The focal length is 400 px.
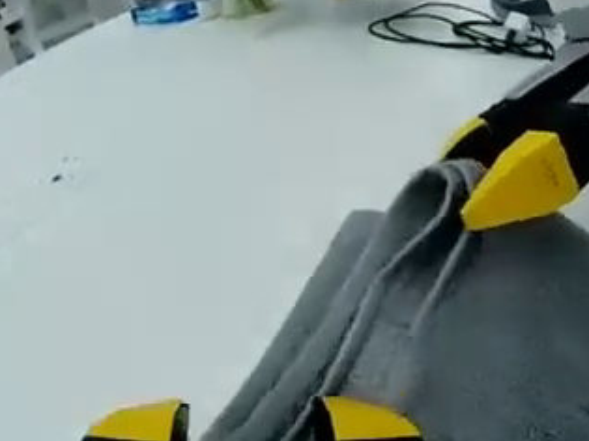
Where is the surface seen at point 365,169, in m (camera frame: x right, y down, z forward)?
(0.053, -0.038, 0.292)

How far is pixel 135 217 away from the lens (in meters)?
0.269

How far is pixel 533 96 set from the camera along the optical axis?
6.60 inches

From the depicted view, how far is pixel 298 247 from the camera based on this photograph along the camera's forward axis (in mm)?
239

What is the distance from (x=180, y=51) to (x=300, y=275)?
0.470 meters

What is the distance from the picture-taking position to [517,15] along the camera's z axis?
509mm

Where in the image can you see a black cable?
(451, 30)

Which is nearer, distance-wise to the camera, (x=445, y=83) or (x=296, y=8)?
(x=445, y=83)

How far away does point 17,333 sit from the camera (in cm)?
19.5

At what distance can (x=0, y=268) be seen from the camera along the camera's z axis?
23.7 centimetres

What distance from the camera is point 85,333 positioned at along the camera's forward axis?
197mm

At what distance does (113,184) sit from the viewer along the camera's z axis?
0.302 meters

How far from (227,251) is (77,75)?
0.495m

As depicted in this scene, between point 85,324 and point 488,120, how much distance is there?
24.5cm

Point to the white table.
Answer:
(58,238)

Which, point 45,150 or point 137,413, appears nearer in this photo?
point 137,413

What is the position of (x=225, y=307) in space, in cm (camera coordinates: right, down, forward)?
(-3.7, 4.7, 20.9)

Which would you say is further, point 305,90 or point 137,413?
point 305,90

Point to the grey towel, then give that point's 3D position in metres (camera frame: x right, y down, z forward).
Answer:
(507,367), at (0.088, 0.059, 0.137)

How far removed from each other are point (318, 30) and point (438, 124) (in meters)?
0.323
